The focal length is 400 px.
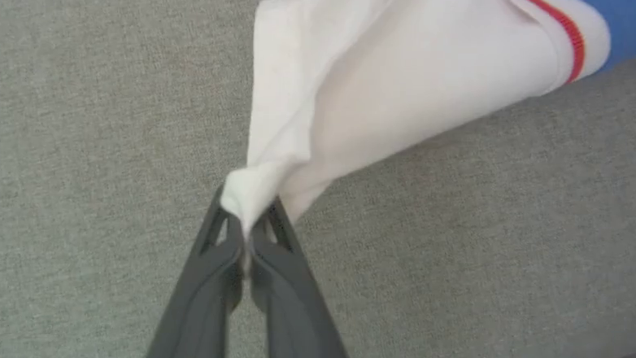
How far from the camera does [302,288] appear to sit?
0.073 meters

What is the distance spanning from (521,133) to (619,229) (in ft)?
0.181

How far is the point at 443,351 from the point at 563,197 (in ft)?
0.260

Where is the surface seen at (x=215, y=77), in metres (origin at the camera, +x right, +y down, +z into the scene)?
(-0.044, -0.043, 0.166)

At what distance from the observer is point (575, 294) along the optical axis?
0.179 metres

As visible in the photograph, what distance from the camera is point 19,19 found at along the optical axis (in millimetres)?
168

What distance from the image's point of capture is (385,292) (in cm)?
17.0

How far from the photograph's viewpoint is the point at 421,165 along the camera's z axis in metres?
0.172

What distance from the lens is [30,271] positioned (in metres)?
0.152

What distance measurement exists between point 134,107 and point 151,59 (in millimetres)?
23

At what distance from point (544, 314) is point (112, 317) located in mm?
170

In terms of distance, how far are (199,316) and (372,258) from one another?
111 mm

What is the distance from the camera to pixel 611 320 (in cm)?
18.1

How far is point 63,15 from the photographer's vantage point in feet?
0.554

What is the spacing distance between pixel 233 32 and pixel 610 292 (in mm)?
189

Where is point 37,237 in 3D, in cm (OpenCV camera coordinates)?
(-11.5, 2.5, 15.4)

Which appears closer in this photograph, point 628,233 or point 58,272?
point 58,272

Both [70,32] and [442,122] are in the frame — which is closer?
[442,122]

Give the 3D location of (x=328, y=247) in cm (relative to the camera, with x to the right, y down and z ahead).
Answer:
(0.3, 2.7, 16.6)

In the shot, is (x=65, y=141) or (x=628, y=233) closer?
(x=65, y=141)

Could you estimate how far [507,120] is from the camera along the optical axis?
17.9 centimetres
